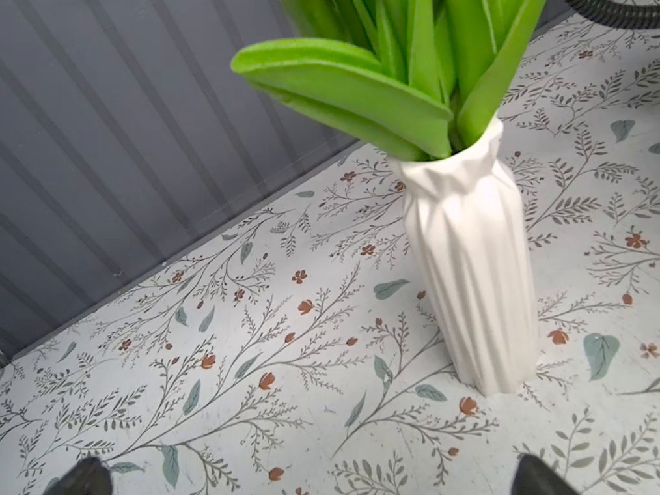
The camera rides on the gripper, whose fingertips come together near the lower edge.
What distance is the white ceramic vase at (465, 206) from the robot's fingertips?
approx. 14.2 cm
